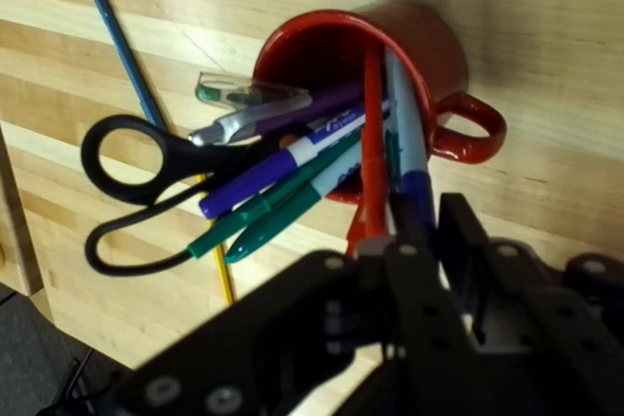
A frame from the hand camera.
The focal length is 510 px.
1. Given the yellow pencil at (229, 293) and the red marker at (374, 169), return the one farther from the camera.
the yellow pencil
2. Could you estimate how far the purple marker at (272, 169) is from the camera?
9 in
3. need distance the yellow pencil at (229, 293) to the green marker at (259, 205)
10 in
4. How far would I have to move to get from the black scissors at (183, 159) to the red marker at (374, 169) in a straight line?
4 in
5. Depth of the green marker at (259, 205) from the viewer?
9 in
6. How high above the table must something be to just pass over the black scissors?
6 in
